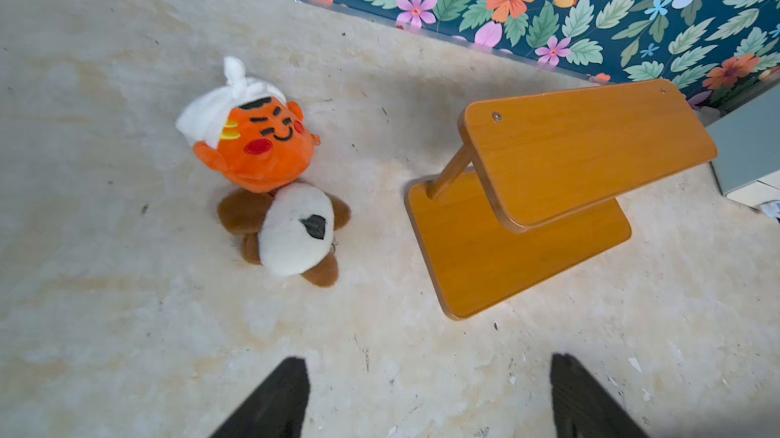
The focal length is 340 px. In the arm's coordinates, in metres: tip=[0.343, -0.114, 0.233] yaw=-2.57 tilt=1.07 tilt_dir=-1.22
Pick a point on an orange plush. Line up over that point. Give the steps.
Orange plush: pixel (257, 145)
Where the gripper would land: (331, 395)
Offset right in the image ~ -0.090 m
Offset up in the image ~ 0.158 m
Image right, in the arm's axes = (cos(yaw), sin(yaw)) = (cos(-2.57), sin(-2.57)) = (-0.841, -0.541)
Image up, in the arm's axes = (-sin(yaw), cos(yaw)) = (0.541, -0.841)
Move = offset right * image right + offset up * image up = -0.090 * (-0.841, -0.541) + 0.158 * (0.541, -0.841) = (0.161, -0.084) m
Target = tip + move = (0.343, -0.114) + (0.161, -0.084) = (0.504, -0.198) m
Distance to move = sqrt(0.161**2 + (-0.084)**2) = 0.182 m
Lined up before moving (within 0.02 m)? 0.182 >= 0.02, so no
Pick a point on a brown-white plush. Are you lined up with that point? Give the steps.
Brown-white plush: pixel (294, 236)
Where the gripper would land: (331, 395)
Offset right in the image ~ -0.050 m
Offset up in the image ~ 0.102 m
Image right, in the arm's axes = (cos(yaw), sin(yaw)) = (cos(-2.57), sin(-2.57)) = (-0.841, -0.541)
Image up, in the arm's axes = (-sin(yaw), cos(yaw)) = (0.541, -0.841)
Move = offset right * image right + offset up * image up = -0.050 * (-0.841, -0.541) + 0.102 * (0.541, -0.841) = (0.097, -0.059) m
Target = tip + move = (0.343, -0.114) + (0.097, -0.059) = (0.440, -0.173) m
Distance to move = sqrt(0.097**2 + (-0.059)**2) = 0.114 m
Lined up (within 0.02 m)? 0.114 >= 0.02, so no
